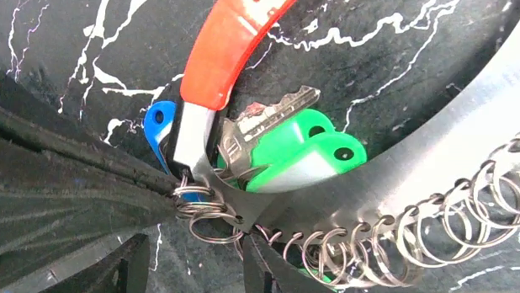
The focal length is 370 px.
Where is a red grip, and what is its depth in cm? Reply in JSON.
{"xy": [243, 16], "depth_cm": 11.2}
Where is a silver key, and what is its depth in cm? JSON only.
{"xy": [261, 117], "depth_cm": 13.8}
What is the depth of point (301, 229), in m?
0.14
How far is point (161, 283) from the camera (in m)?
0.19
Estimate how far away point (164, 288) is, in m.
0.19
